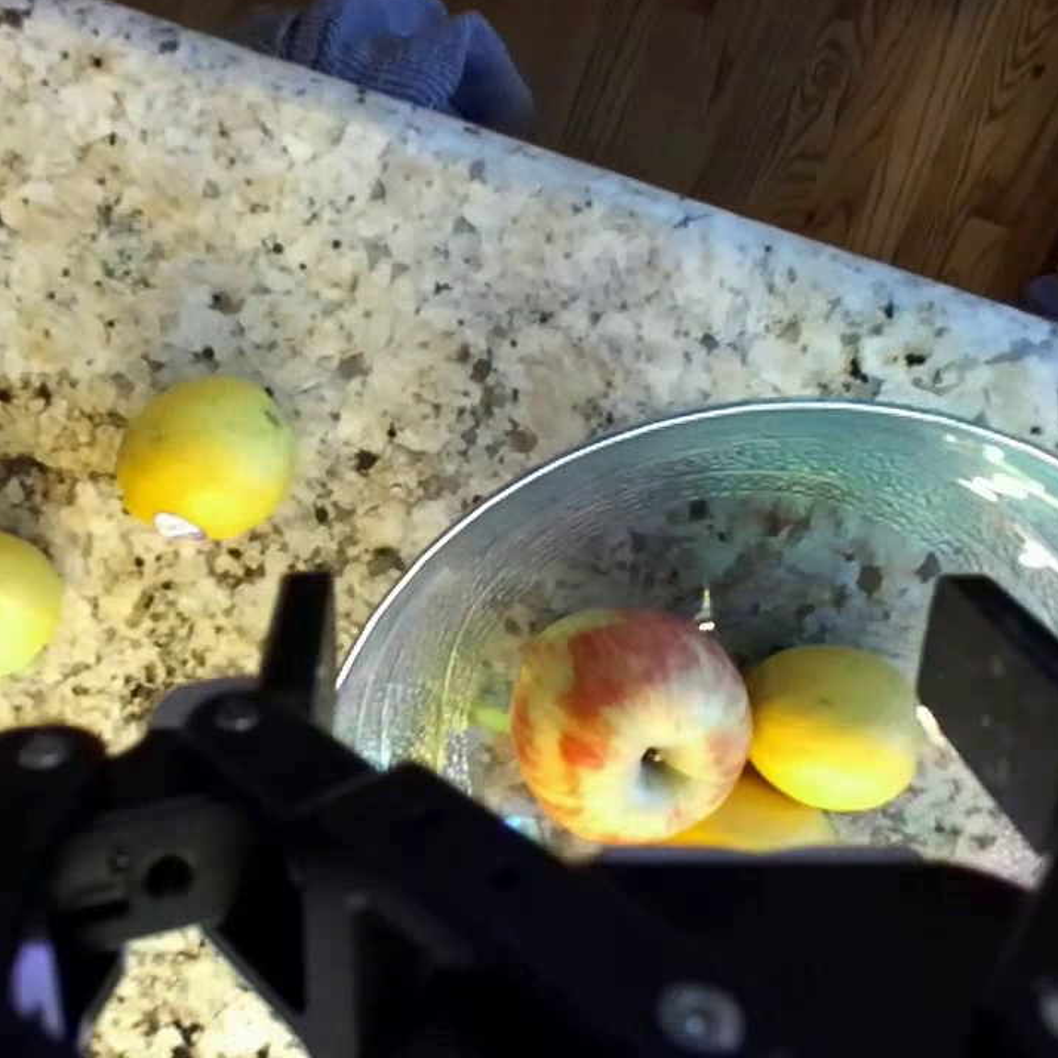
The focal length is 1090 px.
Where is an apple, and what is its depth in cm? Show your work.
Location: (626, 692)
Edges: (510, 726), (750, 726)
Size in pixels = 750 - 510 = 240 px
Physical size ≈ 8.0 cm
Depth = focal length × physical size / size in pixels = 1090 × 8.0 / 240 = 36.3 cm
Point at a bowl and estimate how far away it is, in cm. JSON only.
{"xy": [771, 519], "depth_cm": 40.7}
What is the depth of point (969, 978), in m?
0.083
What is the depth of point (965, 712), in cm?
14.9
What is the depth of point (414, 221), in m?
0.393
